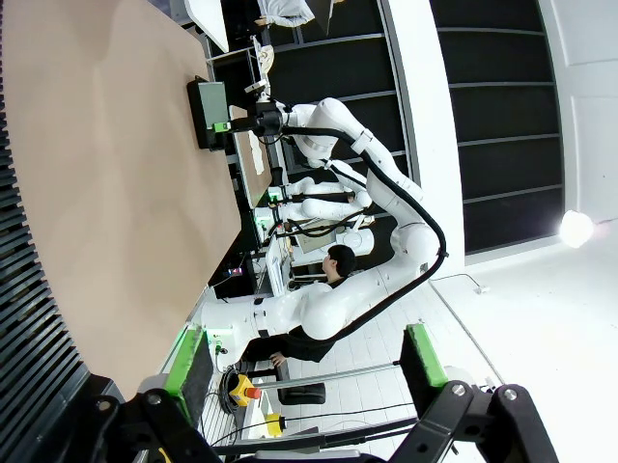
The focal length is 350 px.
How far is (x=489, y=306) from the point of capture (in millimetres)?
3901

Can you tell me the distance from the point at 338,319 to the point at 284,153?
3899 mm

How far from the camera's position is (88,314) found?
303 millimetres

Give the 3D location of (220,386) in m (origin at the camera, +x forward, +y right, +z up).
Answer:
(0.953, -0.260, -0.445)

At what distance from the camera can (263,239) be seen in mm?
2096

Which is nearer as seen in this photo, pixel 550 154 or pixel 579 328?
pixel 579 328

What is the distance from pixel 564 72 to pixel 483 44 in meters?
1.449

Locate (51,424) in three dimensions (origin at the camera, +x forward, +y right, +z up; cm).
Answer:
(18.1, -19.1, -14.0)

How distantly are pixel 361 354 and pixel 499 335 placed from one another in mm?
1571

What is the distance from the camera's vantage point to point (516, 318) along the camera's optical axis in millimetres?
3510

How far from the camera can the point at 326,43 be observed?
421.2cm

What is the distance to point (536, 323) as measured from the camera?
3.312 meters

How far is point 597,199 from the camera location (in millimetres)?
3995

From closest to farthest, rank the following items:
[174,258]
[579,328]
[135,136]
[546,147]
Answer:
[135,136]
[174,258]
[579,328]
[546,147]

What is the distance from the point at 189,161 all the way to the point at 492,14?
536.9 cm

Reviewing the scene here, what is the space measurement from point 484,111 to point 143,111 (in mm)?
5090

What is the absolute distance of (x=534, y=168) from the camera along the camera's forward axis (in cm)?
467.0

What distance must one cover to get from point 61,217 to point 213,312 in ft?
2.316

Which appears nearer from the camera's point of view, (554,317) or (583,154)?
(554,317)

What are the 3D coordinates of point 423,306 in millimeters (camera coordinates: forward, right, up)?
(4324, 1499, -906)

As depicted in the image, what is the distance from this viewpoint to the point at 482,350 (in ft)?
10.160

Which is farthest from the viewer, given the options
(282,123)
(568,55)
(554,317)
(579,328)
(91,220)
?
(568,55)

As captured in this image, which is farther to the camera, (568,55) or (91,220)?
(568,55)
